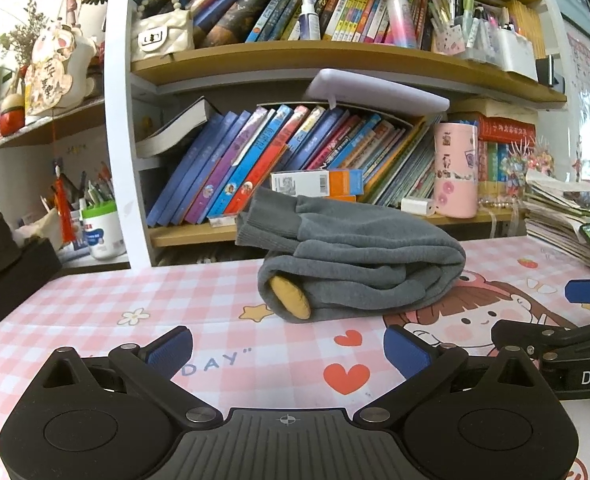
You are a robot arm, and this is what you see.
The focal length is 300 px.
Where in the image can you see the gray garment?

(361,266)

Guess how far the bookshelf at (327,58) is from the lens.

42.6 cm.

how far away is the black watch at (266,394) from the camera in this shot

The camera can't see the black watch from here.

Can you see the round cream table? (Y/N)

N.

